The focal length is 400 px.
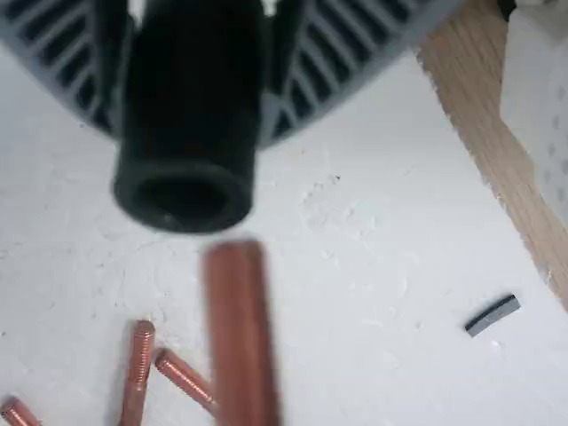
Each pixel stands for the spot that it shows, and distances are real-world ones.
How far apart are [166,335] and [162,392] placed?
0.109 feet

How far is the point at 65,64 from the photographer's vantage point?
7.4 cm

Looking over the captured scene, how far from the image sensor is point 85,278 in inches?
8.49

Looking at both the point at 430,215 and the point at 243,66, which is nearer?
the point at 243,66

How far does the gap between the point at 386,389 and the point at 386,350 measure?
0.023 m

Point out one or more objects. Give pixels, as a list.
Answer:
- bolt (239, 328)
- sleeve (187, 132)

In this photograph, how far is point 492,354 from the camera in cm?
23.4

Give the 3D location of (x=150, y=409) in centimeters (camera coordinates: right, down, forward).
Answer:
(-7.2, 11.4, 22.9)

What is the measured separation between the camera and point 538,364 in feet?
0.751

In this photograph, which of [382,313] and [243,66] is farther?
[382,313]

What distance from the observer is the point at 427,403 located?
22.9 centimetres

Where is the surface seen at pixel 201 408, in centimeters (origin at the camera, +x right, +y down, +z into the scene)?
(-4.4, 11.5, 23.1)

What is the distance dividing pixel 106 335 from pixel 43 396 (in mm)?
53

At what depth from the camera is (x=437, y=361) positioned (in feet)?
0.769

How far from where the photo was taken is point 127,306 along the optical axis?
0.219 m

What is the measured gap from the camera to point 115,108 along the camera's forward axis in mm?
85

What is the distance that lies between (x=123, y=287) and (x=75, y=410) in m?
0.080
